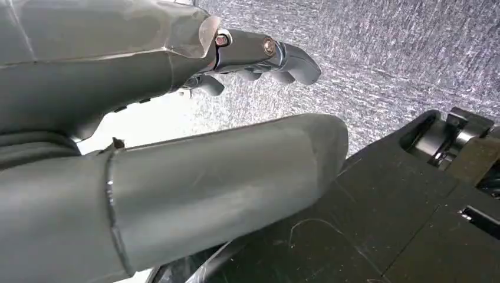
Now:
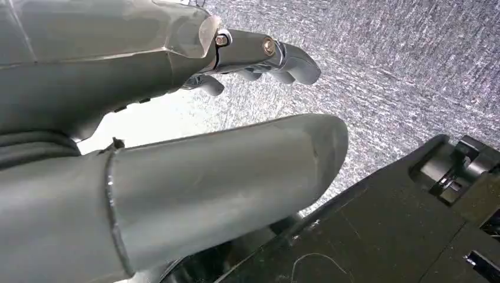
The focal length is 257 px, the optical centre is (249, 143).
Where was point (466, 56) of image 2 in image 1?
[456, 47]
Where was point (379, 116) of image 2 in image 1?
[378, 114]
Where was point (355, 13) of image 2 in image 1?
[344, 18]
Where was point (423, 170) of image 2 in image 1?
[418, 146]
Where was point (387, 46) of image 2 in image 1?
[378, 46]
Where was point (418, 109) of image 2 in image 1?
[416, 103]
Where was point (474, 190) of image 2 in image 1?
[465, 152]
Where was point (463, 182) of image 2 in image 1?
[456, 151]
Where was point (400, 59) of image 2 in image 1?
[392, 57]
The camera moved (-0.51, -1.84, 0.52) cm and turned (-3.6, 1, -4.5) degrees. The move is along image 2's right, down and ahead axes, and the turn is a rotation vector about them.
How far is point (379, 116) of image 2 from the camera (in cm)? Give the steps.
In image 1: (378, 114)
Lens distortion: small
With the camera's turn undone = (378, 114) rotated by (3.6, -1, 4.5) degrees = (376, 108)
Parallax in y = 108 - 116 = -8 px, too small to triangulate
Depth by eye ≈ 58.7 cm
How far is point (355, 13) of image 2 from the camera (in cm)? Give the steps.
In image 1: (344, 18)
Lens distortion: small
With the camera's turn undone = (344, 18) rotated by (3.6, -1, 4.5) degrees = (352, 6)
Parallax in y = 6 - 13 = -7 px, too small to triangulate
Depth by eye ≈ 62.5 cm
